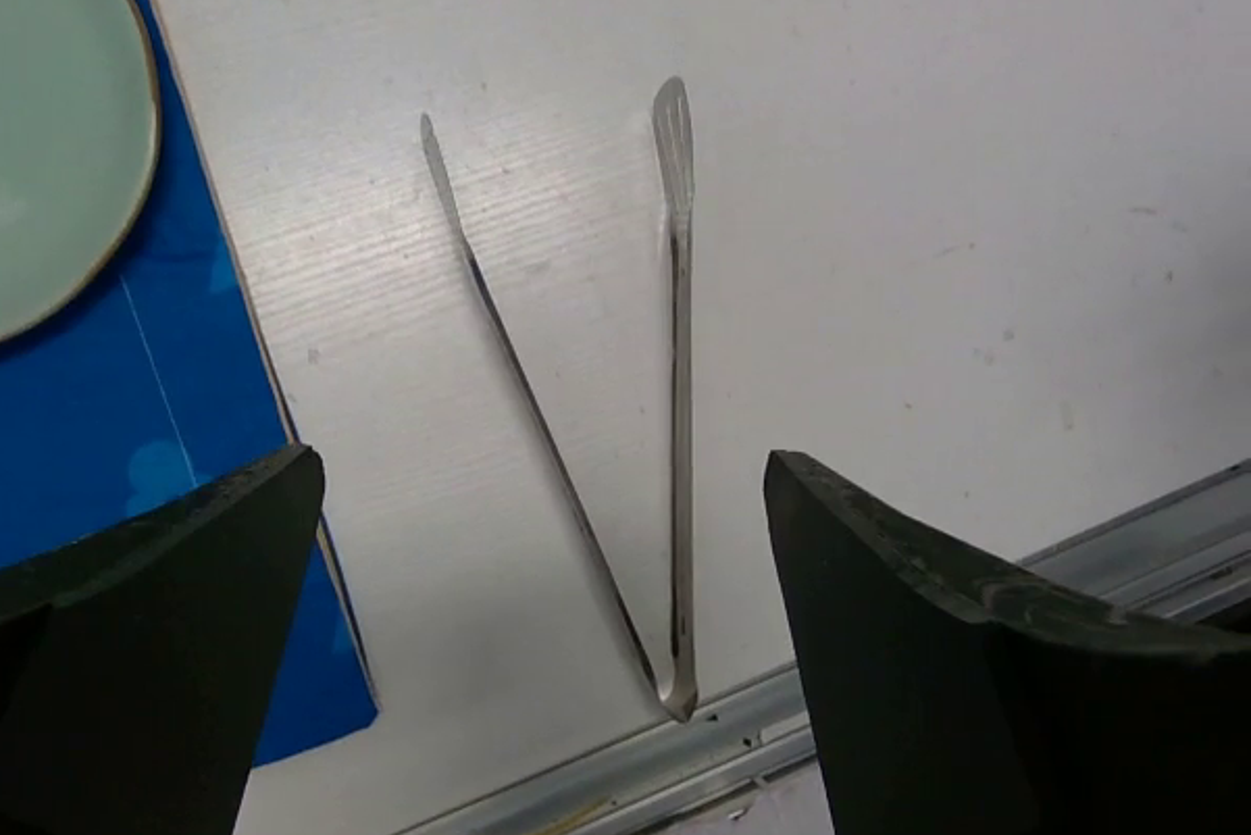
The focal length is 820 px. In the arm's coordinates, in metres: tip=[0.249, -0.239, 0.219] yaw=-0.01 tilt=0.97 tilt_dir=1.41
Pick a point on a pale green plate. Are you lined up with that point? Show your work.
Pale green plate: pixel (3, 119)
Going straight down, the gripper lands at: (455, 443)
Error right in the picture ≈ -0.176 m
Error up in the picture ≈ 0.125 m
Picture right, in the arm's axes = (cos(yaw), sin(yaw)) = (cos(-0.01), sin(-0.01)) = (1.000, -0.010)
Picture up, in the arm's axes = (-sin(yaw), cos(yaw)) = (0.010, 1.000)
Move = error right · picture right + error up · picture up = -0.176 · (1.000, -0.010) + 0.125 · (0.010, 1.000) = (-0.175, 0.127) m
Target = tip + move = (0.249, -0.239) + (-0.175, 0.127) = (0.074, -0.112) m
Distance to move = √((-0.175)² + 0.127²) = 0.216 m
Lined up (within 0.02 m)? 0.216 ≥ 0.02, so no
